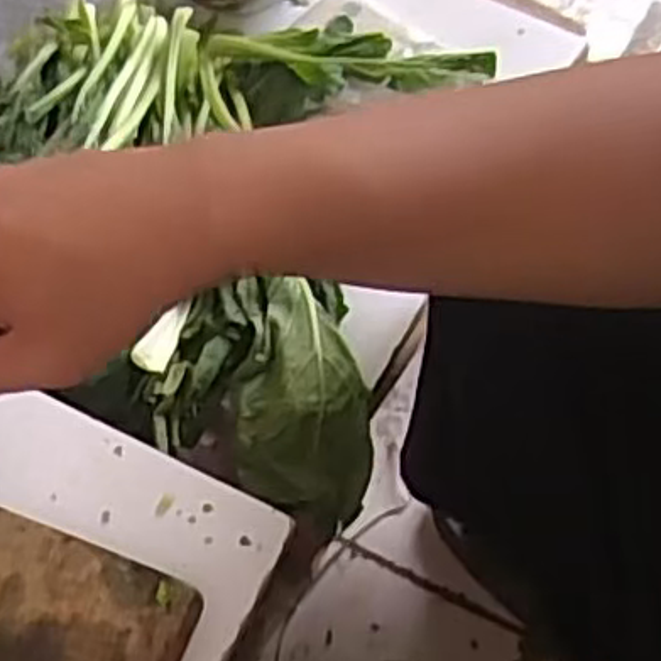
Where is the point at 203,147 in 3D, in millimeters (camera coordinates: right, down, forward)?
(-48, -68, 388)

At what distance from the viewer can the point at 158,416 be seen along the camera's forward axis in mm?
608

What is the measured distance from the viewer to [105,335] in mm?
382

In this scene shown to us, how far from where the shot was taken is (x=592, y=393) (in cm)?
62.4

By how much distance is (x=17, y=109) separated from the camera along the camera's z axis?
65.8 cm

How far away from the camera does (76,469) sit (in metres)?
0.540

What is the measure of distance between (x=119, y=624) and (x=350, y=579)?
398 mm

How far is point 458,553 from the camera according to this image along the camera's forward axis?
0.885 metres

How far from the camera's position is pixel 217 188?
373mm

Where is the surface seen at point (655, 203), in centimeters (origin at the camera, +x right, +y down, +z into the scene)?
(12.3, -4.9, 42.3)

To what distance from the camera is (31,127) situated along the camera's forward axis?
653 mm

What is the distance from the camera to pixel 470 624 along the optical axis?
0.853m

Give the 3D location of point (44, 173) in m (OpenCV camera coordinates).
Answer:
(-0.106, -0.058, 0.375)
